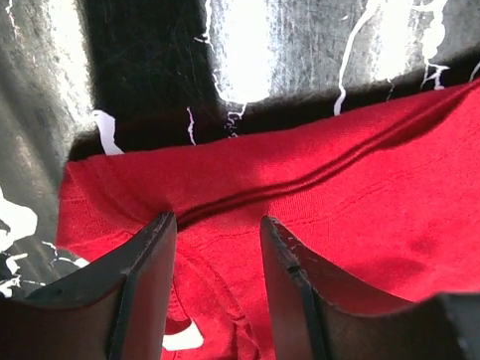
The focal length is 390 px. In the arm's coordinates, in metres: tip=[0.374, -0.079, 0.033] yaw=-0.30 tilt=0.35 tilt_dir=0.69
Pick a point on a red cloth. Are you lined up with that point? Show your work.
Red cloth: at (412, 190)
Spot straight below the gripper: (217, 221)
Gap right in the picture: about 0.085 m
Gap up in the picture: about 0.003 m
Picture right, in the arm's axes = (cos(yaw), sin(yaw)) = (cos(-0.30), sin(-0.30)) = (0.955, -0.296)
Picture up, in the arm's axes = (-sin(yaw), cos(yaw)) = (0.296, 0.955)
Move = gap right * picture right + gap up * picture up = 0.085 * (0.955, -0.296) + 0.003 * (0.296, 0.955) = (0.082, -0.022) m
Goal = tip + move = (0.374, -0.079) + (0.082, -0.022) = (0.456, -0.101) m
Distance to move = sqrt(0.082^2 + (-0.022)^2) = 0.085 m
Lined up (within 0.02 m)? 0.085 >= 0.02, so no
